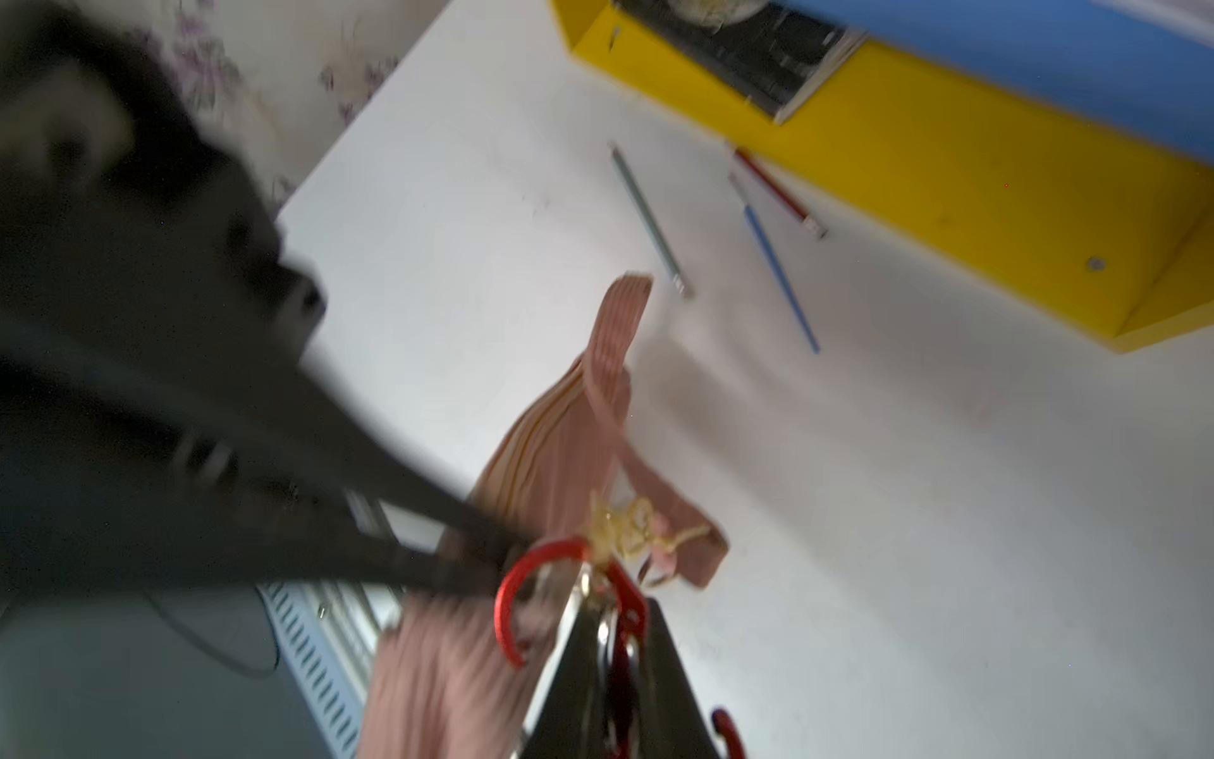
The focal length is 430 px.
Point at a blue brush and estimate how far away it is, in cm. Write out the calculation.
Position in the image: (752, 217)
Edge pixels: (730, 174), (817, 353)
Size in the image = √((817 − 730)² + (353 − 174)²) = 199 px
Physical size ≈ 16.1 cm
Depth = focal length × physical size ÷ size in the image = 430 × 16.1 ÷ 199 = 34.8 cm
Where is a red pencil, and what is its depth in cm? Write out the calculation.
Position in the image: (786, 198)
Edge pixels: (735, 150), (824, 236)
Size in the image = √((824 − 735)² + (236 − 150)²) = 124 px
Physical size ≈ 10.3 cm
Depth = focal length × physical size ÷ size in the image = 430 × 10.3 ÷ 124 = 35.7 cm
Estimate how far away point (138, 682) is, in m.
0.42
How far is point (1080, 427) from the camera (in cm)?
26.8
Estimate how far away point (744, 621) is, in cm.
29.7
